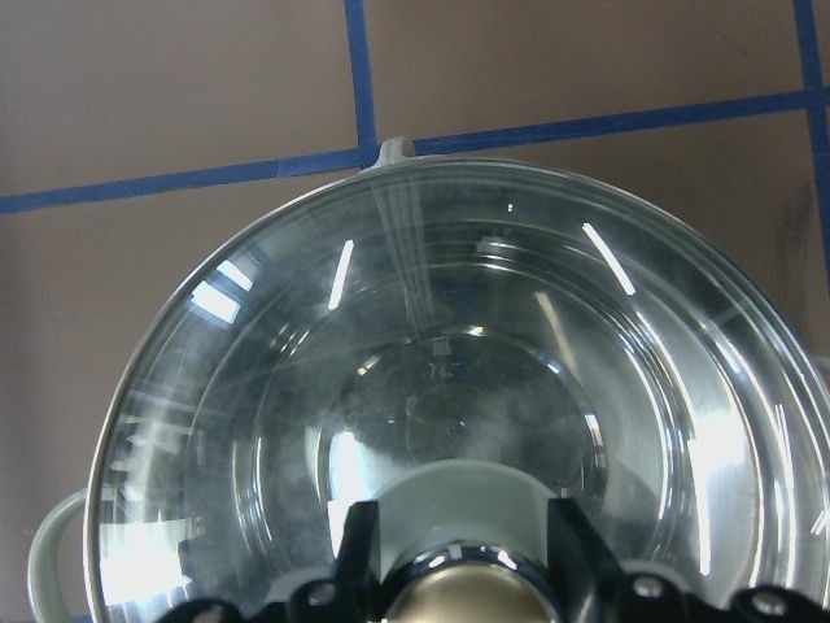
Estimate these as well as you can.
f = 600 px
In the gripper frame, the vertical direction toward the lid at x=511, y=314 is up.
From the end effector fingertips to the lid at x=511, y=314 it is 5.0 in.
